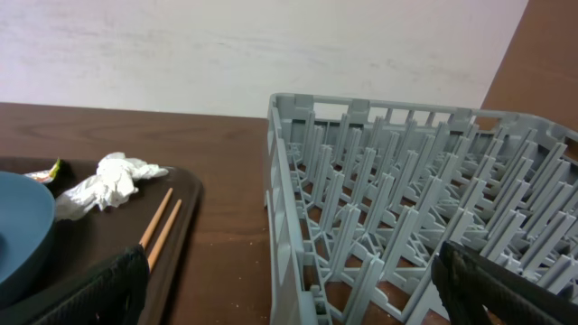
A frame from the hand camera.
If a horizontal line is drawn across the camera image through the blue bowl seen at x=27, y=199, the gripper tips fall below it.
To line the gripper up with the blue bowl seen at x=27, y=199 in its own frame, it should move 0.26 metres left and 0.08 metres down.
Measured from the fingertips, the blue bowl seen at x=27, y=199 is 0.32 metres away.
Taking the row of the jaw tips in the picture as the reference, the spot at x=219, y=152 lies above it.
